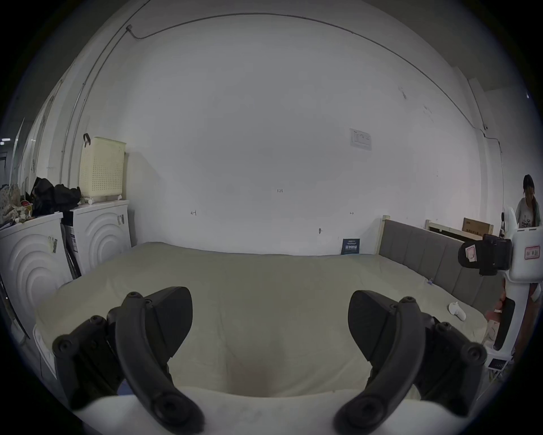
What distance is the point at 338,241 from the camera at in cm? roughly 124.4 centimetres
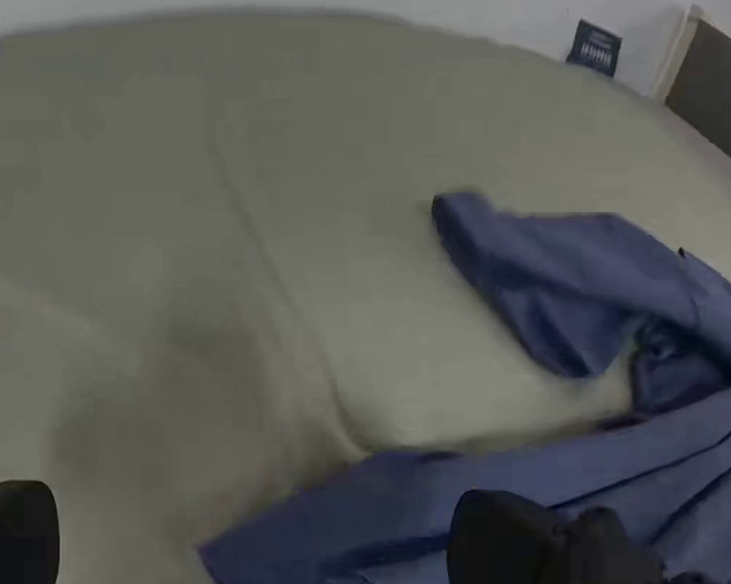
What distance is the point at 178,34 from the camera at in cm? roughly 48.6 centimetres
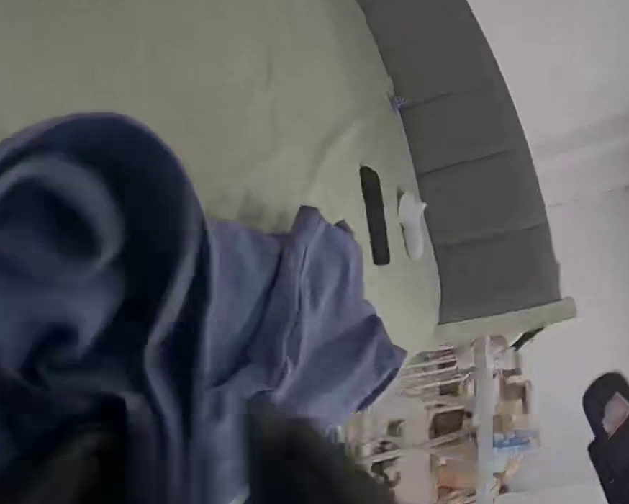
What distance is the point at 124,64 from the camera at in cm? roughly 19.0 centimetres
